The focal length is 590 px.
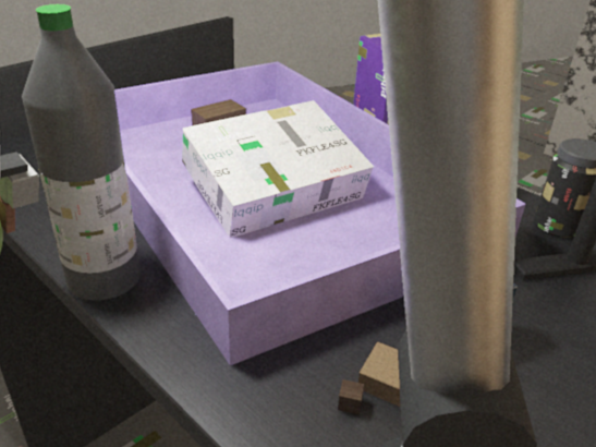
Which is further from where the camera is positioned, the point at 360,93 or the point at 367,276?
the point at 360,93

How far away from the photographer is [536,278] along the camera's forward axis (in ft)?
2.38

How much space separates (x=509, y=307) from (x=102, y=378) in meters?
1.28

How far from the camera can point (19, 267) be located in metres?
1.11

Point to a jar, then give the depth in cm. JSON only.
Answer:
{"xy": [569, 186], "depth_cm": 76.2}

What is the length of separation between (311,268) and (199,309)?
6.21 inches

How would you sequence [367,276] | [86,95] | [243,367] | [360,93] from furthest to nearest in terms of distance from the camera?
[360,93], [367,276], [243,367], [86,95]

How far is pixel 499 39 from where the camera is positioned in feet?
0.80

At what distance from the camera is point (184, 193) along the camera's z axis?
2.818 ft

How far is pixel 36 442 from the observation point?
1.33 m

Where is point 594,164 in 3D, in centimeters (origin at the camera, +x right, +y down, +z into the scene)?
(36.1, -7.2, 74.1)

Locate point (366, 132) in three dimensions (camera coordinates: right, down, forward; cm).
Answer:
(10.9, -14.6, 95.1)

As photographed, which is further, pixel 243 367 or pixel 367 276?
pixel 367 276

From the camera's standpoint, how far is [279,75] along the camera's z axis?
1.14m

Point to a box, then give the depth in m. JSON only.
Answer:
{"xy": [274, 166], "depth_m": 0.789}

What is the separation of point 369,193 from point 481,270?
582 millimetres

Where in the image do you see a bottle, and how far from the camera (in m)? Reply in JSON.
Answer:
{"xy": [81, 160], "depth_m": 0.564}

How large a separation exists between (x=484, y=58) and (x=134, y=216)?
62.1 centimetres

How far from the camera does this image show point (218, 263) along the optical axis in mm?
722

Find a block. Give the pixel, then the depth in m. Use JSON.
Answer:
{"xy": [351, 397], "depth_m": 0.536}

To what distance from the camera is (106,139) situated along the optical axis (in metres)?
0.57
